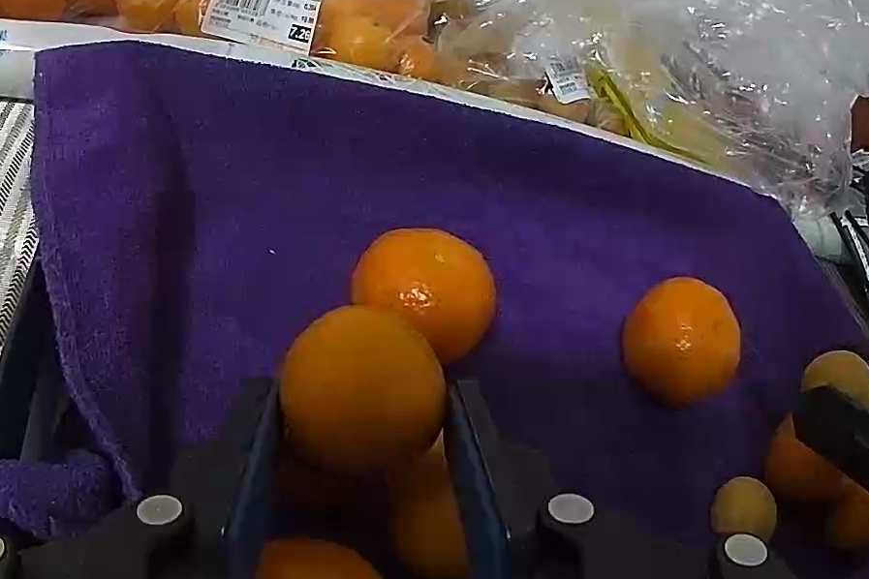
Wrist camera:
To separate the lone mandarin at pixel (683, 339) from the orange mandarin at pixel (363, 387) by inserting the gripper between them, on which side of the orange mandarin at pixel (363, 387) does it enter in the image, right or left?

right

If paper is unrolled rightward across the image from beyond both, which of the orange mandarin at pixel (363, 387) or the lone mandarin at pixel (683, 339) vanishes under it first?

the orange mandarin

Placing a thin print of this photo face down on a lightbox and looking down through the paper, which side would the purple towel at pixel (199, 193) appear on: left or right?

right

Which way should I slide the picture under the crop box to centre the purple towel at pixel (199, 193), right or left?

right

